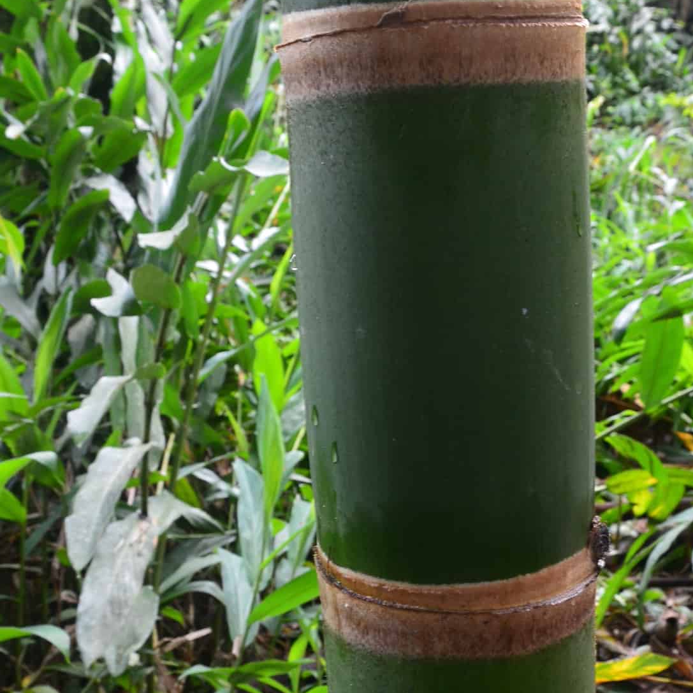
In this image, the depth of the brown node ring at pixel (435, 43) is roughly 27.9 inches.
Seen from the camera, the point at (355, 81) lies at a depth of 28.5 inches.
A string stretched from the broad green leaf at pixel (215, 105) to the brown node ring at pixel (435, 43) would measure 22.3 inches.
